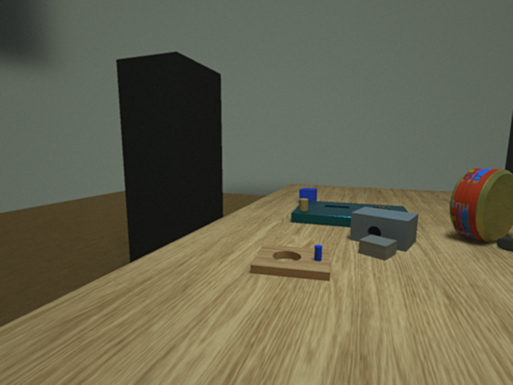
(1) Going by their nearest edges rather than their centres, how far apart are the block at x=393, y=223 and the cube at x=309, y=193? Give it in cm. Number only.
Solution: 18.2
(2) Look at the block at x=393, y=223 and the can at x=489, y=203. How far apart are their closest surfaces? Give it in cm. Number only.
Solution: 4.0
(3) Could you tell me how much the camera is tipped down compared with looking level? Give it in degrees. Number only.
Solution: 9
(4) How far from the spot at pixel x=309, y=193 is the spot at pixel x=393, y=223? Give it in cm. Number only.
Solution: 25.1
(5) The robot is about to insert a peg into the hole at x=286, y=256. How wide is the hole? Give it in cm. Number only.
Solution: 2.7
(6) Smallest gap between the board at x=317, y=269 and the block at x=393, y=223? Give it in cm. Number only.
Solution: 6.7
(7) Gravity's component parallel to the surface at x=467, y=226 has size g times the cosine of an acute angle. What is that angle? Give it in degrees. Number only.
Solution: 31
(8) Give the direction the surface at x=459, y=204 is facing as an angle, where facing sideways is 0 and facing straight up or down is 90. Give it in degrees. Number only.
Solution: 3
